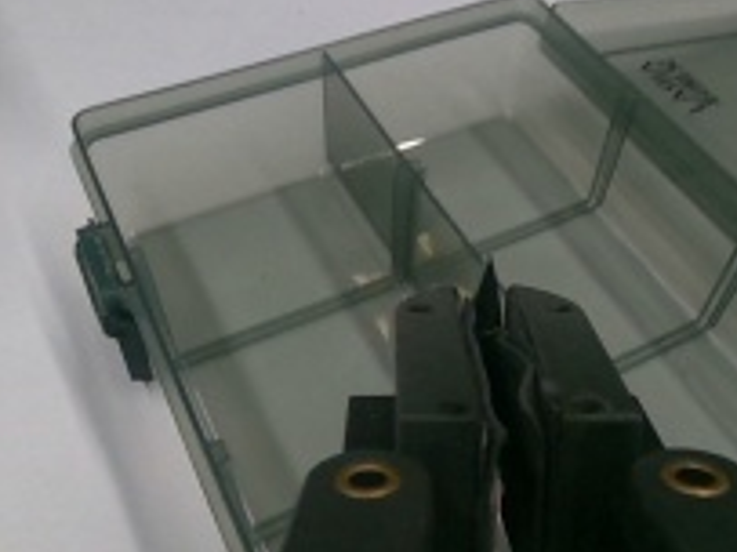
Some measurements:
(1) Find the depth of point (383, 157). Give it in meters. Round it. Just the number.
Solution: 0.19
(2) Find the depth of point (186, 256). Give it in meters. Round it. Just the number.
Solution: 0.22
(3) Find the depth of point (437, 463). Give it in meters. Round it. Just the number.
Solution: 0.08
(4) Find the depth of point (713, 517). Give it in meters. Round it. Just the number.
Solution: 0.06
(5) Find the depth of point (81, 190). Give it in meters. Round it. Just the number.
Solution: 0.23
